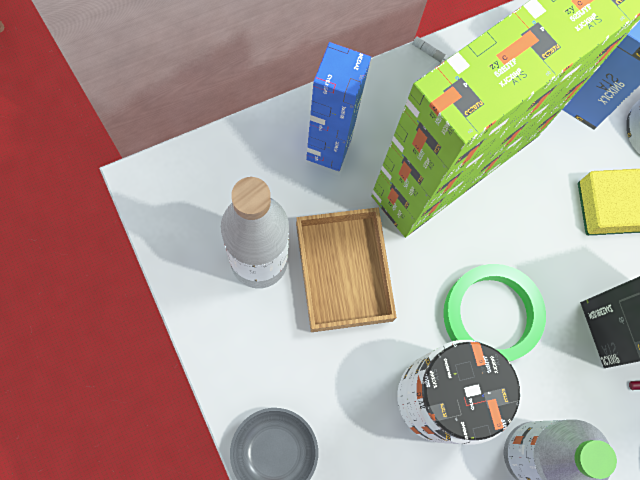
**Question:** From where the camera stands, is the bottle at [559, 451] or the battery at [429, 50] closer?
**Answer:** The bottle

**Question:** I'm wondering how far the battery at [429, 50] is from the box at [493, 101]. Report lengths in centimetres.
**Answer:** 32.7 centimeters

**Question:** what depth is pixel [368, 254] at
Report lengths in centimetres.
**Answer:** 82.2 centimeters

**Question:** Pick the nearer of the jar at [459, 393] and the box at [493, 101].
**Answer:** The box

**Question:** Range to pixel [233, 176] in centimetres?
**Answer:** 83.9 centimeters

**Question:** Depth estimate for pixel [306, 53], please. Report lengths in centimetres.
**Answer:** 159.0 centimeters

**Question:** camera to pixel [431, 462] longer than camera to pixel [4, 475]? True or false?
**Answer:** False

